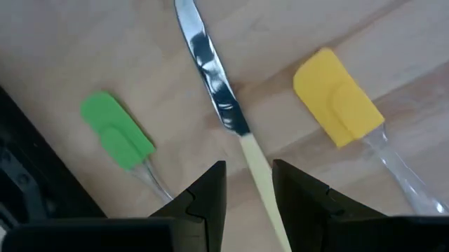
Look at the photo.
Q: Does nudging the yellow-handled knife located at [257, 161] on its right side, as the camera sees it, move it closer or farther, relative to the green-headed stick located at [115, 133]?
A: closer
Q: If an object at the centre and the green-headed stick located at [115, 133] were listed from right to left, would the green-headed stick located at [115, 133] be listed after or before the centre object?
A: after
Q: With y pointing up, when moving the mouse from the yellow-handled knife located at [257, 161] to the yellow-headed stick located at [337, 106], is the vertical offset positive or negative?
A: positive
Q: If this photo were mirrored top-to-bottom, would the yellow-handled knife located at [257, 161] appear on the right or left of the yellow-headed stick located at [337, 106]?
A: left
